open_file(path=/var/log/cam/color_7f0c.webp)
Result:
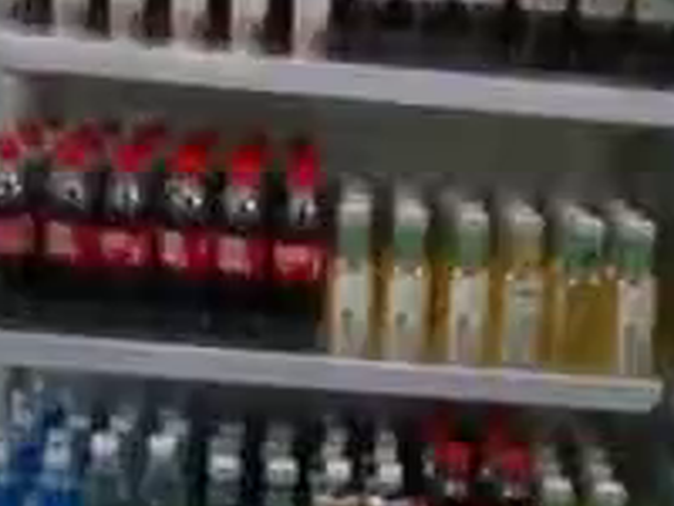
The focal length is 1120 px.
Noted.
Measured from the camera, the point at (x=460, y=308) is 4.6 ft away.
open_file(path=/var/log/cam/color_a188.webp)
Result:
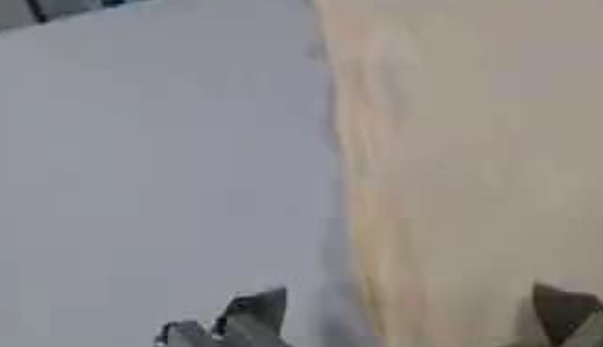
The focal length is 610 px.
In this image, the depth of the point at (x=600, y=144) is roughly 0.9 ft.
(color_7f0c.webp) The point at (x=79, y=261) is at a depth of 4.5 ft.
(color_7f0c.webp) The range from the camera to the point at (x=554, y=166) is 5.5 ft.
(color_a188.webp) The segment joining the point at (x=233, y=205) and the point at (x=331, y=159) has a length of 0.2 ft.
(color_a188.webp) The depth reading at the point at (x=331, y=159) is 1.1 ft.
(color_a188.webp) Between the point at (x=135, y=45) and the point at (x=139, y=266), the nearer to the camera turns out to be the point at (x=139, y=266).
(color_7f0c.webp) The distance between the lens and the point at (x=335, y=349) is 4.6 ft.
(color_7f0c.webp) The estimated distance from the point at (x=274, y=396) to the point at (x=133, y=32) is 1.8 ft.
